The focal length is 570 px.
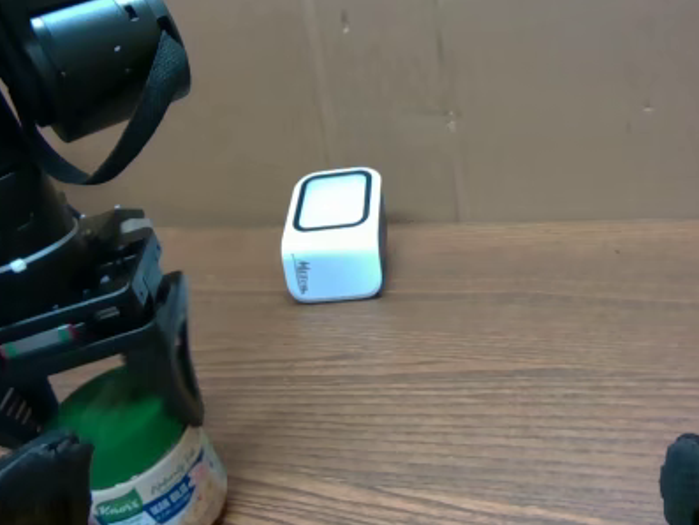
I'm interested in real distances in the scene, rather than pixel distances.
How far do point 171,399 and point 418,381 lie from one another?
0.606 feet

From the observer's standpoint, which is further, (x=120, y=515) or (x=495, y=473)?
(x=495, y=473)

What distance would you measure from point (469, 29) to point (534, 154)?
5.59 inches

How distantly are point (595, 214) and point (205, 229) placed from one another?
0.487 metres

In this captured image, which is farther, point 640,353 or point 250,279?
point 250,279

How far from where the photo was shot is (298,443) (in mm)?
372

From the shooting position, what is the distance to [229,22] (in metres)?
0.642

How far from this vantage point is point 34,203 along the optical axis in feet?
0.782

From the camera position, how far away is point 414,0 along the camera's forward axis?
555mm

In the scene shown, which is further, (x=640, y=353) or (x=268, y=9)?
(x=268, y=9)

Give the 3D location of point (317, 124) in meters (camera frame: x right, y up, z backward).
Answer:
(-0.035, 0.159, -0.660)

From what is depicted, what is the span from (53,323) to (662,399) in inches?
13.26

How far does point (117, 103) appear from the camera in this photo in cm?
24.1

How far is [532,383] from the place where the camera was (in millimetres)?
380

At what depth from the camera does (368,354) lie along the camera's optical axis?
0.446m

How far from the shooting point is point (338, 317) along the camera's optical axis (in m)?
0.504

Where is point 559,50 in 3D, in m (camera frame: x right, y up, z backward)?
(0.200, 0.202, -0.526)

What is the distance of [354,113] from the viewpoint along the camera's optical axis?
635mm

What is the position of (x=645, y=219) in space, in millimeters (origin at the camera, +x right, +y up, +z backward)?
(305, 44, -566)

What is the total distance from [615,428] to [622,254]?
0.758 ft

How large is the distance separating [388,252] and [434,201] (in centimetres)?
9.2

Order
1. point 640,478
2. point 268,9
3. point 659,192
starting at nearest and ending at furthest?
point 640,478 < point 659,192 < point 268,9

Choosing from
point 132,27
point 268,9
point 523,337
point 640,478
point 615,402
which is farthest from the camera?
point 268,9
